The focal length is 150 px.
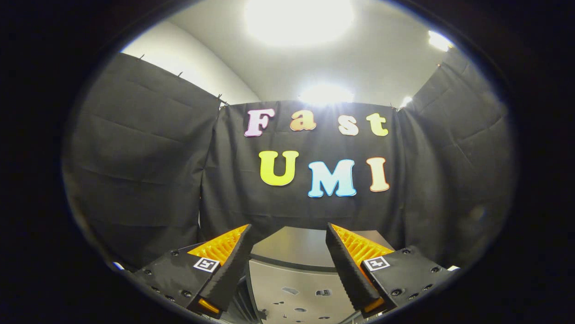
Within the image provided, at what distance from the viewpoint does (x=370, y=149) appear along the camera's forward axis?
3.553 feet

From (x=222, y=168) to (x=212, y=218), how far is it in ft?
1.521

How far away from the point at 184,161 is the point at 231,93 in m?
1.738

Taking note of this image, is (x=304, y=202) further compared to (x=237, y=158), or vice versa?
(x=237, y=158)

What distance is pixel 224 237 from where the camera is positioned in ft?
0.344

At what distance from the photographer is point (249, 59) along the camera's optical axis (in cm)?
185.1

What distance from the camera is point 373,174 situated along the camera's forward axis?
39.58 inches

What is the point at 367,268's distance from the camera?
0.055m

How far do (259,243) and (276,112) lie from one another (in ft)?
4.102

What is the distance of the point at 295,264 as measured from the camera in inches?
9.88

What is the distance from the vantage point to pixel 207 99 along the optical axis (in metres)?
1.226

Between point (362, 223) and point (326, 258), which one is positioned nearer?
point (326, 258)

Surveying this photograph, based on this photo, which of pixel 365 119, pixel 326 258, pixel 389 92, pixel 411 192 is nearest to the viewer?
pixel 326 258

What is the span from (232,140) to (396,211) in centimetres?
149.9

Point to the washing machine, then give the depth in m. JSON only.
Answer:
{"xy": [295, 246], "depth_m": 0.346}

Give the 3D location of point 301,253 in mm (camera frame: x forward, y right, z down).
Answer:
(299, 32, 254)

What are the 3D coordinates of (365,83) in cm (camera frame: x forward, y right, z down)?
(206.6, 135.4, -162.0)

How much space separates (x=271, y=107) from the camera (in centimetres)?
134.6
